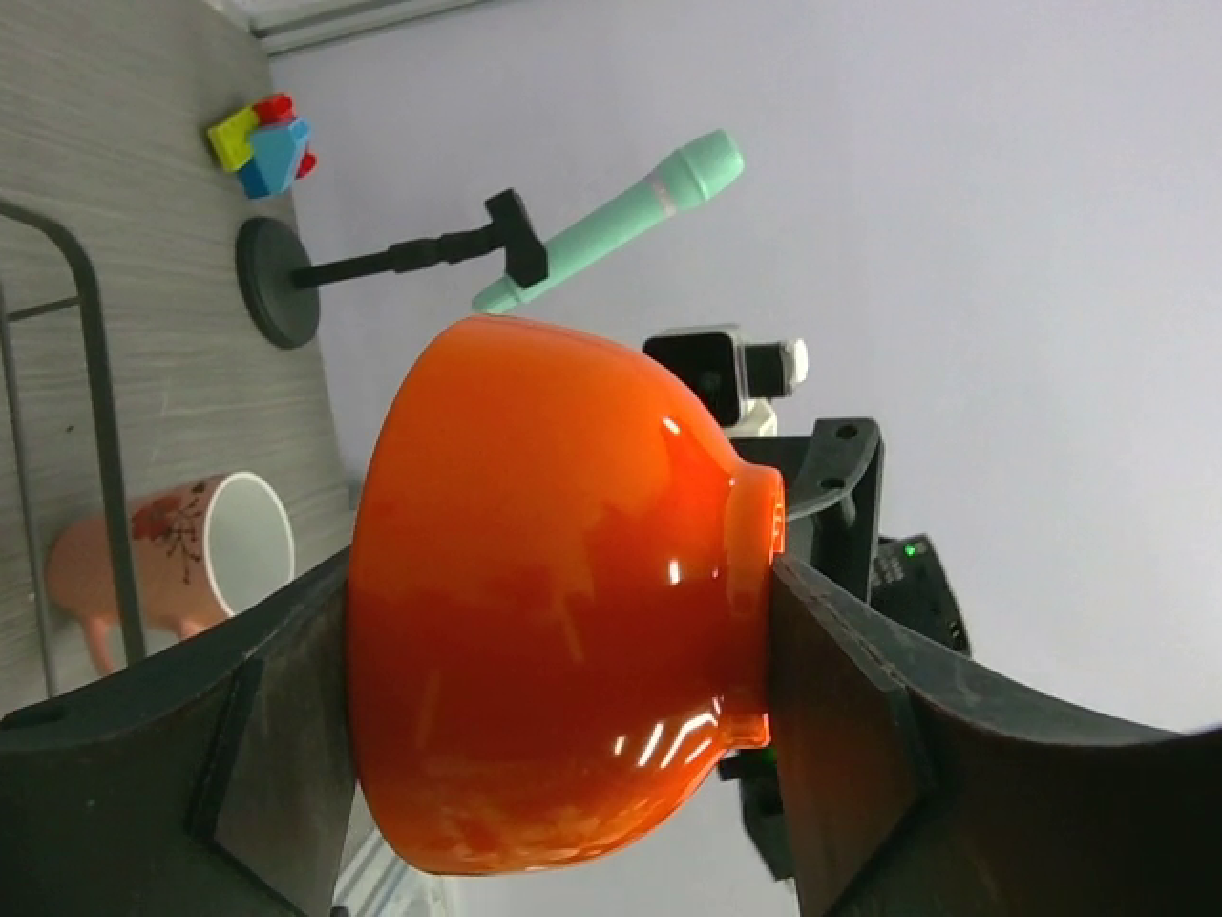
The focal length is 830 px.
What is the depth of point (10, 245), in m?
0.429
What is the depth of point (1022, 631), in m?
0.739
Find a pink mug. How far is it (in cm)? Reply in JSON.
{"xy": [210, 530], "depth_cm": 43.0}
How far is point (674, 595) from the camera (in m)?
0.124
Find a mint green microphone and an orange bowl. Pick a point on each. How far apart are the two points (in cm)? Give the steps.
Mint green microphone: pixel (699, 170), depth ≈ 61.3 cm
Orange bowl: pixel (569, 526), depth ≈ 12.3 cm
Offset in the image plane ≈ 24.3 cm
Depth offset = 61.3 - 12.3 = 49.0 cm
Distance = √(offset in the image plane² + depth offset²) = √(24.3² + 49.0²) = 54.7 cm
